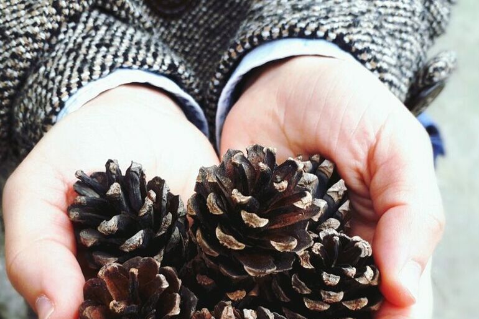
1. Please determine whether the white shirt cuff at (137, 79) is closer to the camera than the surface at (372, 276). (Y/N)
N
2. Need depth of the surface at (431, 75) from the camera.
Roughly 47.4 centimeters.
3. Tell me the distance from the camera to the surface at (148, 75).
Around 45.8 centimeters.
